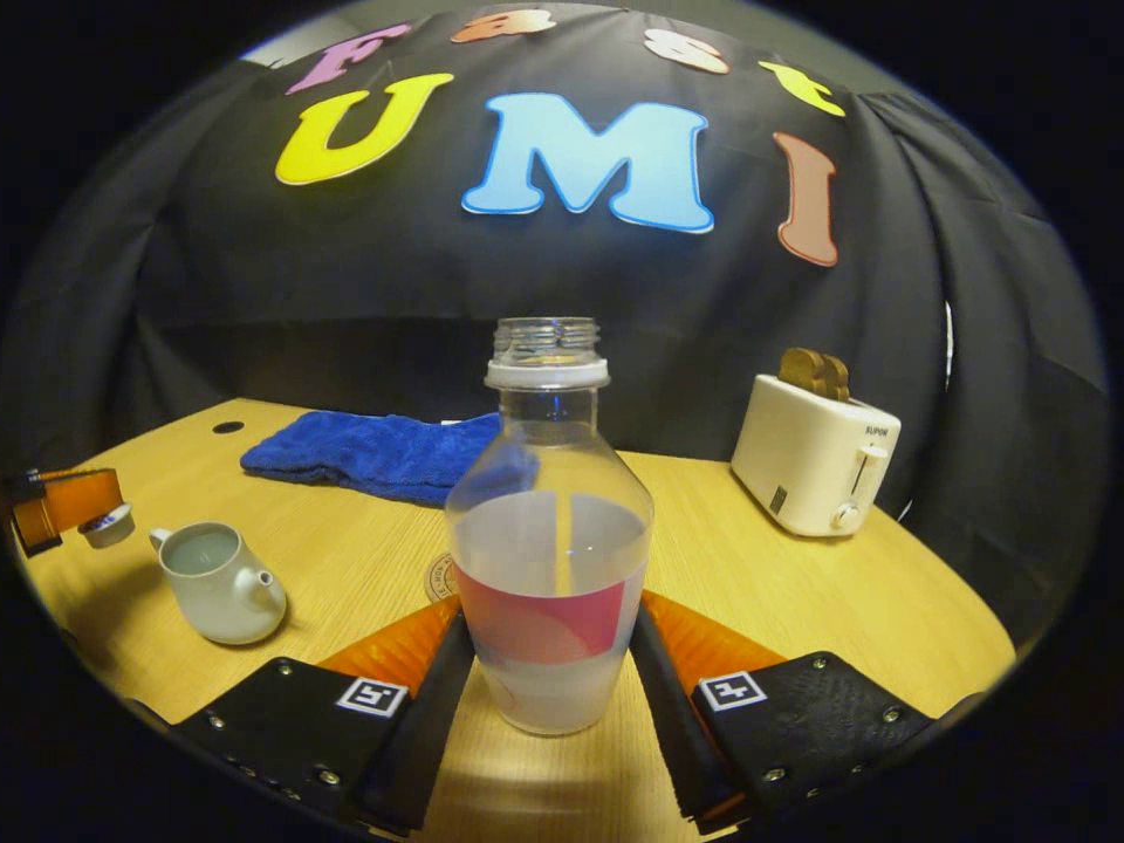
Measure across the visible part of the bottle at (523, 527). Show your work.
Actual span ≈ 5.4 cm
Endpoints: (451, 540), (652, 506)
Span in pixels = √((652 - 451)² + (540 - 506)²) = 204 px
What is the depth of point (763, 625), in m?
0.200
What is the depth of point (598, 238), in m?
0.461
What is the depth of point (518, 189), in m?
0.441
